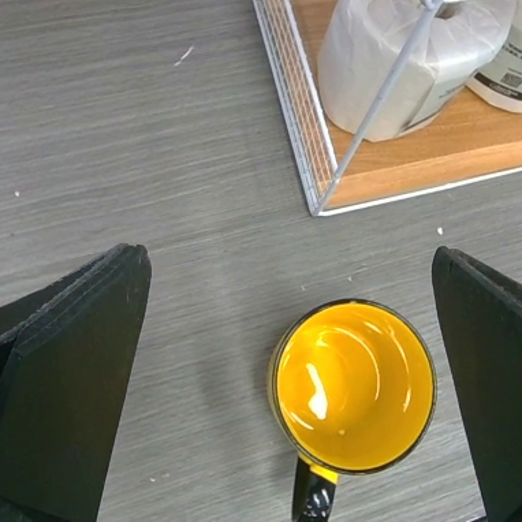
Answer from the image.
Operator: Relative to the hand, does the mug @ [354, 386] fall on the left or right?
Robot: Right.
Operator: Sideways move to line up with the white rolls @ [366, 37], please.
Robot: 0.043m to the right.
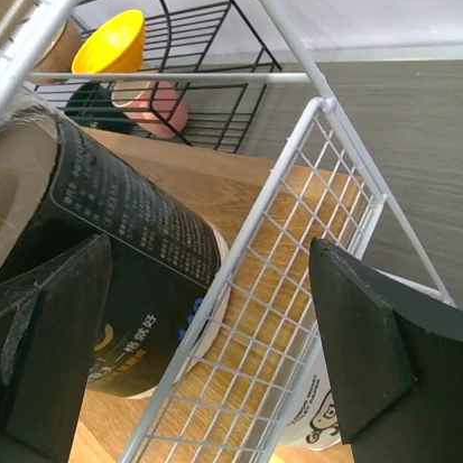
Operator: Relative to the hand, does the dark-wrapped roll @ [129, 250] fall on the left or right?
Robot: Left.
